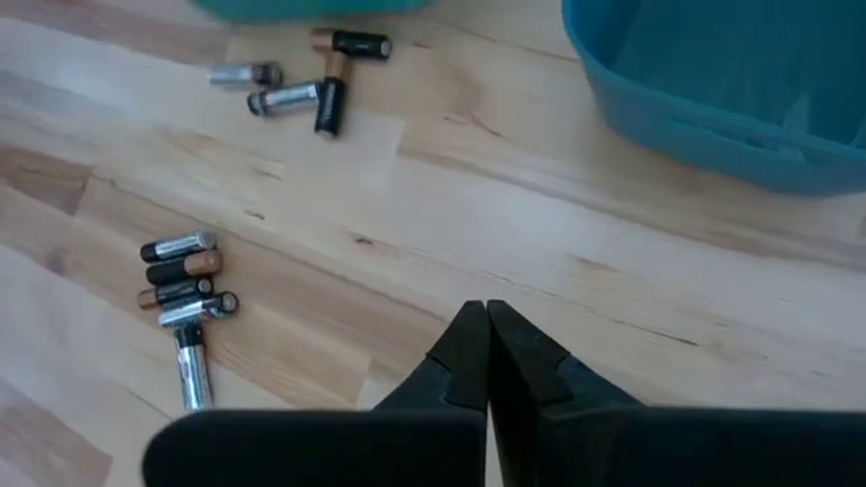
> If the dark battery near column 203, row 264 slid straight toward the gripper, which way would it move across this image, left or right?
Right
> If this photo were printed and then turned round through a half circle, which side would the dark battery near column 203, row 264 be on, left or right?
Right
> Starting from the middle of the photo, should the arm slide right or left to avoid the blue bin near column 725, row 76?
Left
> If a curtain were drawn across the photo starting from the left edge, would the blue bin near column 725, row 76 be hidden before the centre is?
No
